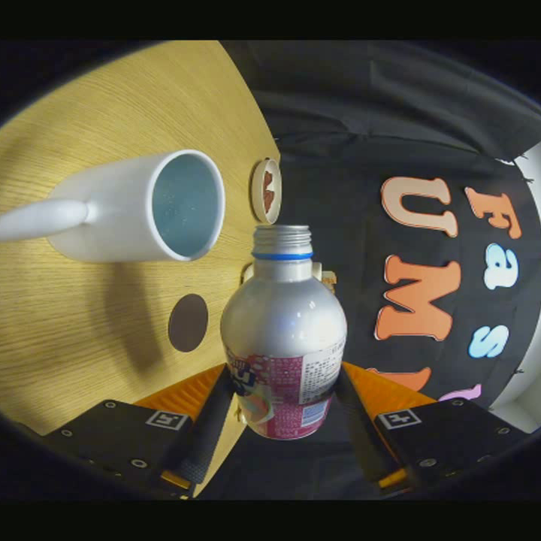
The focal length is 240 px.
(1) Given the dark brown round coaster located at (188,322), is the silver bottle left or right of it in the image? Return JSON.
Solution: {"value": "right"}
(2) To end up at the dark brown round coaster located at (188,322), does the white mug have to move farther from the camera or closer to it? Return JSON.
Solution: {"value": "farther"}
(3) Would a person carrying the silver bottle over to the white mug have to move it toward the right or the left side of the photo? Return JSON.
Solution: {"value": "left"}
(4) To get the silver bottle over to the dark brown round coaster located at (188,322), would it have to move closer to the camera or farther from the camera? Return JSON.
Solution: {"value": "farther"}
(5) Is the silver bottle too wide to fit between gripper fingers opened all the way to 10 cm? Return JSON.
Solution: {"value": false}
